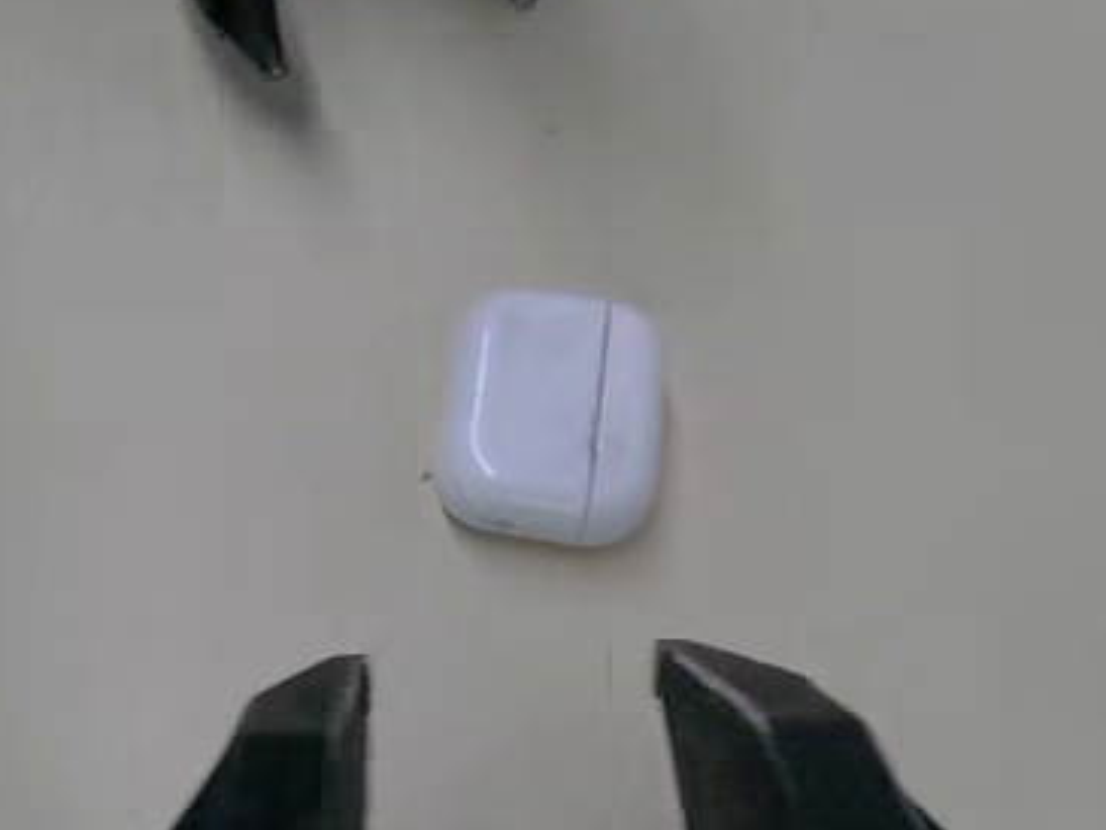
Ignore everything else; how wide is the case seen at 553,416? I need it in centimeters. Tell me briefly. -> 4.4 centimetres wide.
